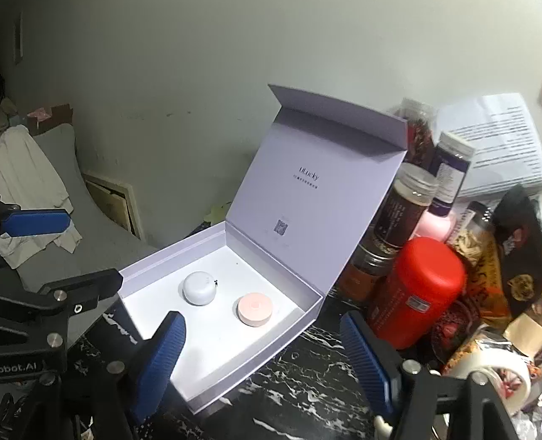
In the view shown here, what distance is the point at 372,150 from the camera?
0.324 meters

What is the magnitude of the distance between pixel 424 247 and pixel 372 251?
0.077m

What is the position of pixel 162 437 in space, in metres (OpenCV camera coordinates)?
(-0.127, 0.254, 0.203)

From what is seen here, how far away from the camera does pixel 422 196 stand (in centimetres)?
28.5

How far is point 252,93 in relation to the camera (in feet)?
1.625

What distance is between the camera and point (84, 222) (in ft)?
2.564

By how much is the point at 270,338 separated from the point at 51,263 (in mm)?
804

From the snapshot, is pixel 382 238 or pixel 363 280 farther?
pixel 363 280

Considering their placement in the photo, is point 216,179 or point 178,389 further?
point 216,179

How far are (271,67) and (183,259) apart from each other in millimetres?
401

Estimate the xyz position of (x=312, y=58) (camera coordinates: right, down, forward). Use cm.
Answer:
(7.7, -30.0, 40.7)

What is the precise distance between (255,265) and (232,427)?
0.266m

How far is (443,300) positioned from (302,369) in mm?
206

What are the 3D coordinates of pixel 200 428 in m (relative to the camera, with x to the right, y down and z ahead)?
(-0.082, 0.244, 0.224)

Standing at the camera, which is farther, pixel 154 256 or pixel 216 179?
pixel 216 179

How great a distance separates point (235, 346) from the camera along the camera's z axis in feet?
1.060

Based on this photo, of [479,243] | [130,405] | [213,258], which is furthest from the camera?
[213,258]

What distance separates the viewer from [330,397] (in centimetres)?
27.1

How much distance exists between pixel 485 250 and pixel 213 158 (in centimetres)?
59.6

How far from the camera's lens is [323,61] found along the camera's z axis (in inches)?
15.79

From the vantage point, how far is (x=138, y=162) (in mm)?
761

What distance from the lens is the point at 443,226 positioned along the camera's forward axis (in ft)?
1.071

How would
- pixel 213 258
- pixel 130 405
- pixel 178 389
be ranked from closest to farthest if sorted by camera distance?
pixel 130 405
pixel 178 389
pixel 213 258
